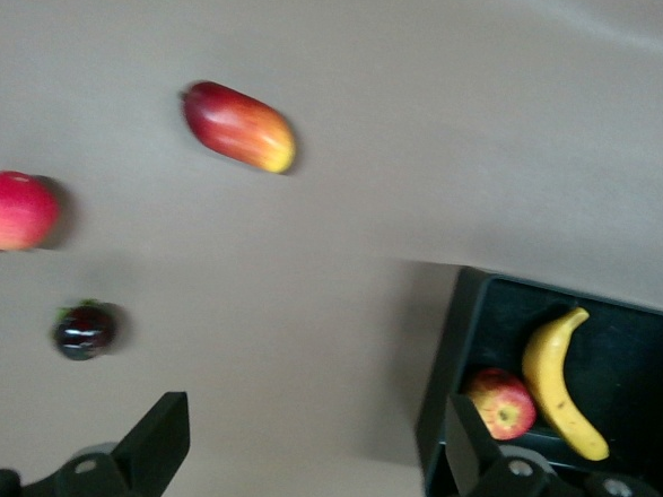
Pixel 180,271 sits 0.501 meters from the camera.
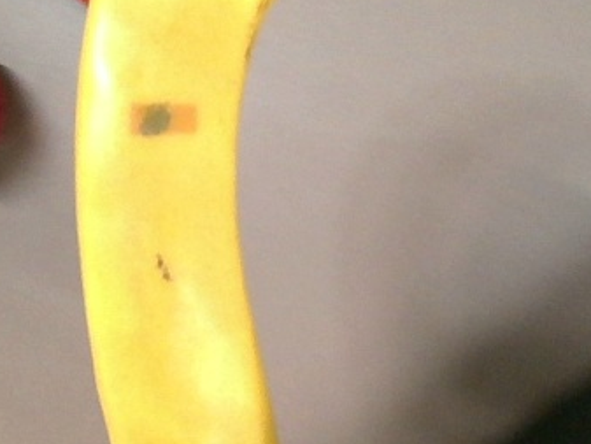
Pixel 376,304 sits 0.355 meters from the camera.
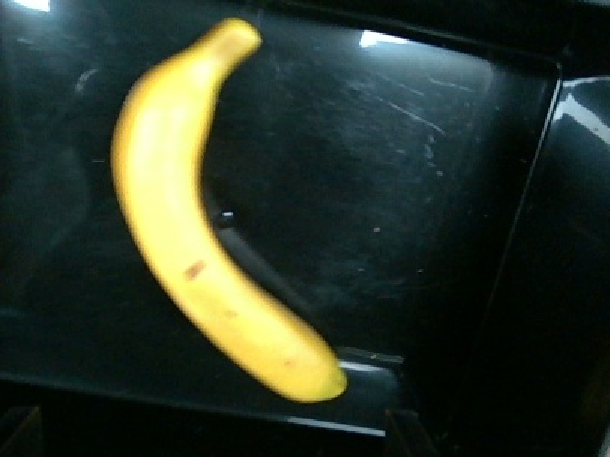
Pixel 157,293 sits 0.303 meters from the camera.
